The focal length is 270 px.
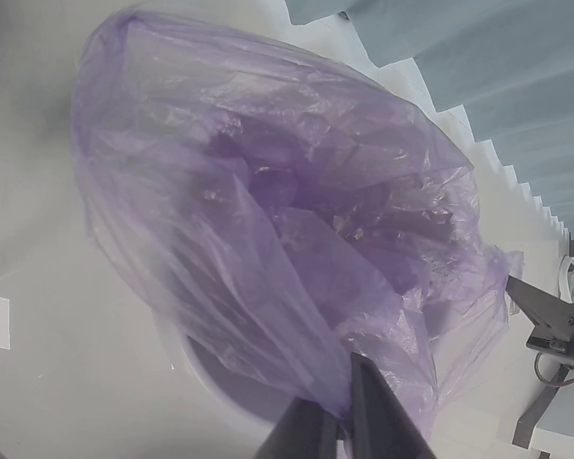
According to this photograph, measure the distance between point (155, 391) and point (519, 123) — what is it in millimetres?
908

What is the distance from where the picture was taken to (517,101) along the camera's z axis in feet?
1.56

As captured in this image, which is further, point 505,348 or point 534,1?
point 505,348

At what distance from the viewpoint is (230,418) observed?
1.129ft

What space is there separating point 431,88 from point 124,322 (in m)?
0.71

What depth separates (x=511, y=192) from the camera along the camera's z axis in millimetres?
797

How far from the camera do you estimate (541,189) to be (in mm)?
842

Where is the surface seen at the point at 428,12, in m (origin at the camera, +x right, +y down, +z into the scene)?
(0.206, -0.342, 0.311)

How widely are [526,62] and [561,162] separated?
1.788 feet

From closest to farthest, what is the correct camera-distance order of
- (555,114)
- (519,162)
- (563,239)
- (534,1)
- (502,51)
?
1. (534,1)
2. (502,51)
3. (555,114)
4. (519,162)
5. (563,239)

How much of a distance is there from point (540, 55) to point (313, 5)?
0.41 meters

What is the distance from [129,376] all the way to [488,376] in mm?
960

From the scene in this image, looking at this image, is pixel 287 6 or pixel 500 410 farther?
pixel 500 410

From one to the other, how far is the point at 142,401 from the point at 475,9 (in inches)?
27.33

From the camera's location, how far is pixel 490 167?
71.9 cm

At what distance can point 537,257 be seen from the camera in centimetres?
95.5

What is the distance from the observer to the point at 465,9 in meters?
0.27

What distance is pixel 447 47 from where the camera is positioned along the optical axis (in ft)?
1.43

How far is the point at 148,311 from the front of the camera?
0.32m

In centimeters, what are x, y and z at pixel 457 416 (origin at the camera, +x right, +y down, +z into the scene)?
(46.2, 55.1, 58.9)

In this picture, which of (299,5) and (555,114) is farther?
(555,114)

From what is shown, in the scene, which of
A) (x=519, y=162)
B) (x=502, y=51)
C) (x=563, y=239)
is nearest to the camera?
(x=502, y=51)

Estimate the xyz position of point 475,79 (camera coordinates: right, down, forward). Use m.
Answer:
(0.374, -0.312, 0.424)
